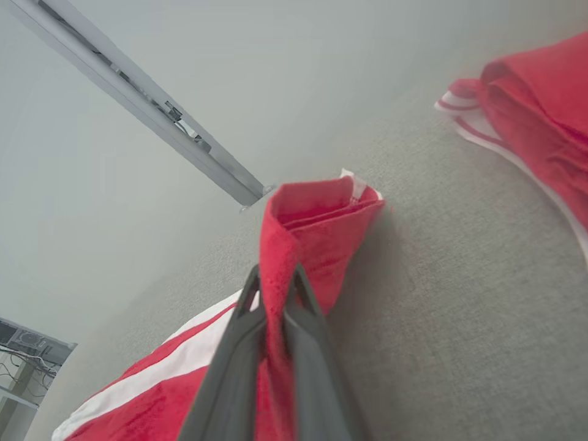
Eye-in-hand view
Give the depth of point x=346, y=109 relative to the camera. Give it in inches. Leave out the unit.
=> 23.5
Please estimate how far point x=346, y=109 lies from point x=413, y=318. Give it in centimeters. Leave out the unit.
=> 51.1
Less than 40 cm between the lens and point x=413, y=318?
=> Yes
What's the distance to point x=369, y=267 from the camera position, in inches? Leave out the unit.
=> 7.8
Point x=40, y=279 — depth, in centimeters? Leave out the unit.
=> 77.8
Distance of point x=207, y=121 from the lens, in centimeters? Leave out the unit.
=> 60.2
